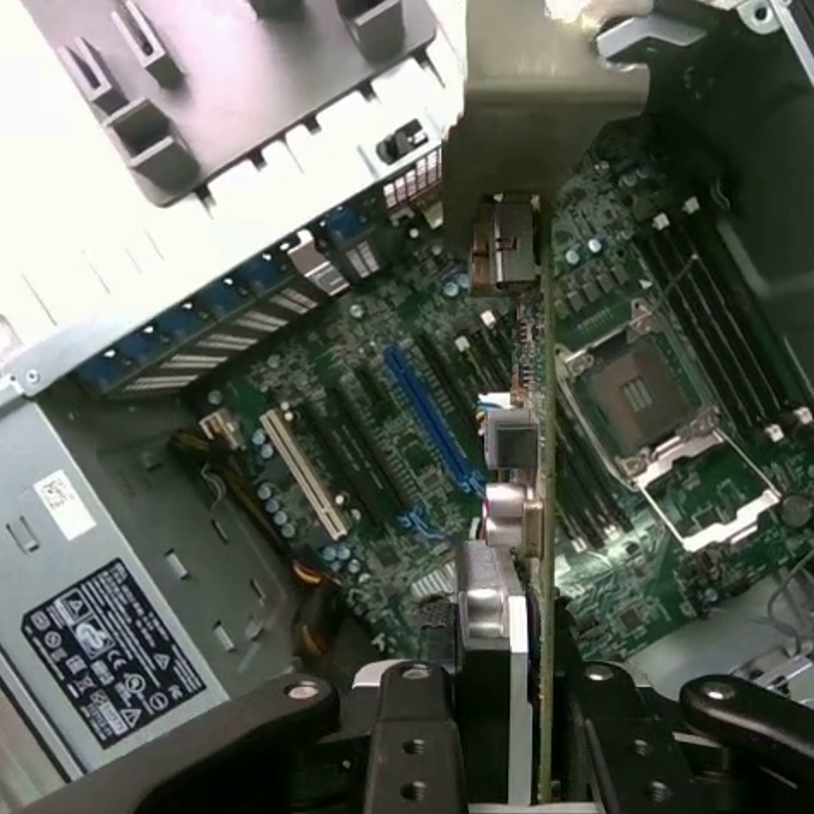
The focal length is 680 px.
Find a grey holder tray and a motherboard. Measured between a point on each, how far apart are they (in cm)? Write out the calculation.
Grey holder tray: pixel (189, 85), depth: about 40.8 cm
Motherboard: pixel (689, 497), depth: about 41.8 cm
Difference across the image: about 39.7 cm
Depth difference = 41.8 - 40.8 = 1.0 cm
Total distance = sqrt(difference across the image^2 + depth difference^2) = sqrt(39.7^2 + 1.0^2) = 39.7 cm
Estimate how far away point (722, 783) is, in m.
0.096
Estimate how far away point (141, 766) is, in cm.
8.1
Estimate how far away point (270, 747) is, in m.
0.091
